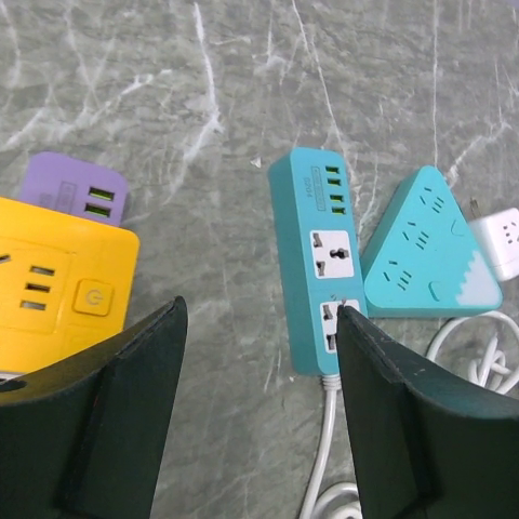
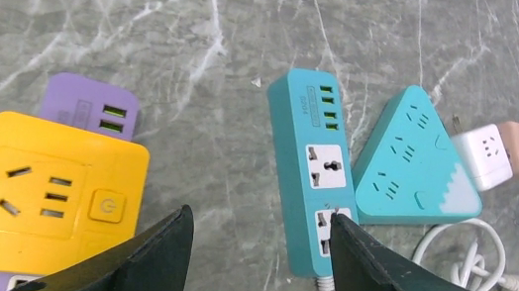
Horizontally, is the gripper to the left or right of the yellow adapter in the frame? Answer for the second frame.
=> right
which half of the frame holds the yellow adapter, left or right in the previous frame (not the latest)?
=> left
